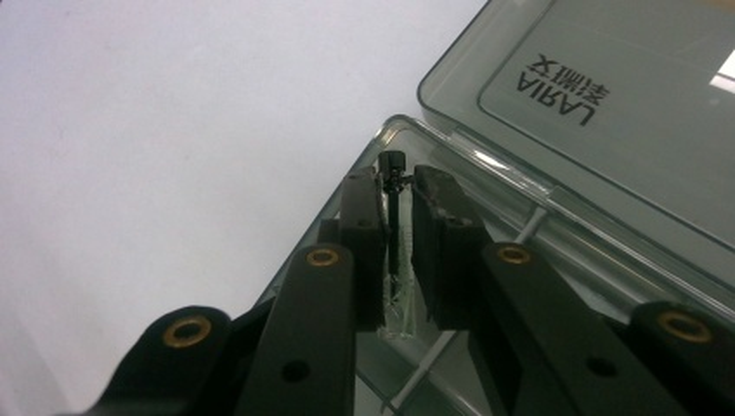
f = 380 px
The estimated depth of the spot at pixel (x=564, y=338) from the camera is 5 cm.
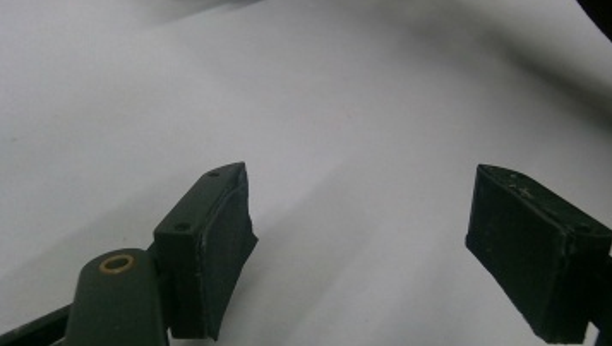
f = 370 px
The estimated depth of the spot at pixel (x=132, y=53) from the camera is 15 cm.
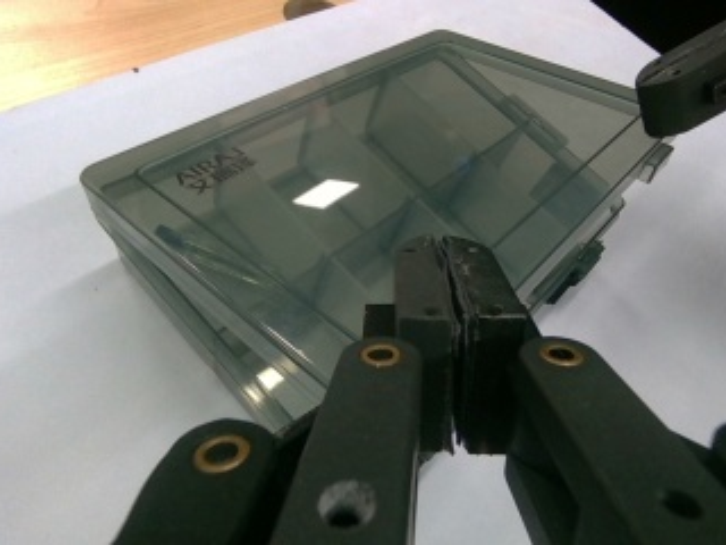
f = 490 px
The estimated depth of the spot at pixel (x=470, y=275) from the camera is 9 cm.
